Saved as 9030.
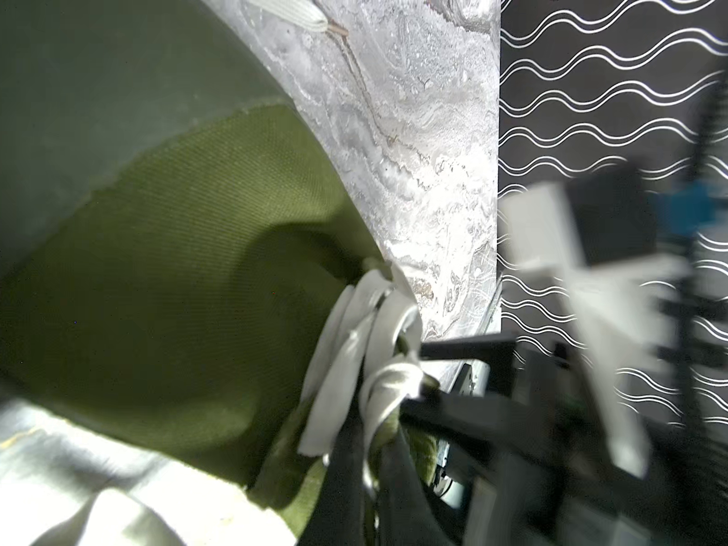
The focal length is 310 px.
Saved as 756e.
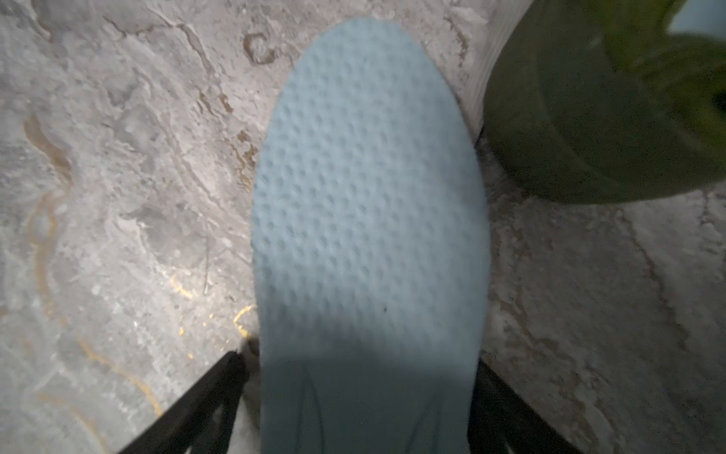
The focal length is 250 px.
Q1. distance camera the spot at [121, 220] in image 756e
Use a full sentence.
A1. Along the camera's viewing axis, the spot at [121, 220] in image 756e is 98 millimeters out.

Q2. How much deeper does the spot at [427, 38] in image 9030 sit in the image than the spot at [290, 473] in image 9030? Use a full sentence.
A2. The depth of the spot at [427, 38] in image 9030 exceeds that of the spot at [290, 473] in image 9030 by 119 millimeters.

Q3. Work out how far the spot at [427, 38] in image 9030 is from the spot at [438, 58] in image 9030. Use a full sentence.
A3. The Euclidean distance from the spot at [427, 38] in image 9030 to the spot at [438, 58] in image 9030 measures 22 millimeters.

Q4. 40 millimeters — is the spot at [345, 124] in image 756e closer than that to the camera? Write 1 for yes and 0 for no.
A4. 0

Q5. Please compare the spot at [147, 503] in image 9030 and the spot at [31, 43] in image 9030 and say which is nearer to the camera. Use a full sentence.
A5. Between the spot at [31, 43] in image 9030 and the spot at [147, 503] in image 9030, the nearer to the camera turns out to be the spot at [31, 43] in image 9030.

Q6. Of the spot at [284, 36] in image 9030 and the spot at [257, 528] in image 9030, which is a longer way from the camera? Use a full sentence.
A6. In terms of distance to the camera, between the spot at [284, 36] in image 9030 and the spot at [257, 528] in image 9030 the larger belongs to the spot at [257, 528] in image 9030.

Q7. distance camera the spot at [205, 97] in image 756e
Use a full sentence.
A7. The distance between the lens and the spot at [205, 97] in image 756e is 100 millimeters.

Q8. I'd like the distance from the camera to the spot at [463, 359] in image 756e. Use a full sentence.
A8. The spot at [463, 359] in image 756e lies at roughly 83 millimeters from the camera.

